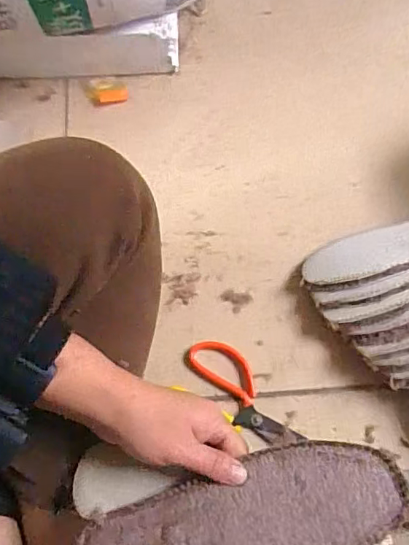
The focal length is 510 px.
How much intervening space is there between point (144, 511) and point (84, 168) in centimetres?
28.2

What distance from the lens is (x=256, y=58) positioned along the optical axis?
0.792m

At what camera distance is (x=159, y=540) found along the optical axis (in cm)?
35.5

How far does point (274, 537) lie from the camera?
0.351 meters

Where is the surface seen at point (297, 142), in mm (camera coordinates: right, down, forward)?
(126, -174, 727)

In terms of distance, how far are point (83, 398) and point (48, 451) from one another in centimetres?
9.7

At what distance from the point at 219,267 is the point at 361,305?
6.92 inches

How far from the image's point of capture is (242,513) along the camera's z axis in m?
0.360

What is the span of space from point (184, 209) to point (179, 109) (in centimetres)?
16.5

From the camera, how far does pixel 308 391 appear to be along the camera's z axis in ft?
1.888

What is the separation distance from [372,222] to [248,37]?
36.2 cm

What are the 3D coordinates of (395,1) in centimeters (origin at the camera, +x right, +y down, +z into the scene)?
(29.4, -41.3, 83.7)

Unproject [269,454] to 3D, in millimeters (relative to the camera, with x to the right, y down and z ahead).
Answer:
(49, 140, 379)

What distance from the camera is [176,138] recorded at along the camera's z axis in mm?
712

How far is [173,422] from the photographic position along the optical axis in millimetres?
362

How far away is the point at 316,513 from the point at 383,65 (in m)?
0.665

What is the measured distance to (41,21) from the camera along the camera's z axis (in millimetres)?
616

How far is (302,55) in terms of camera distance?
79.3cm
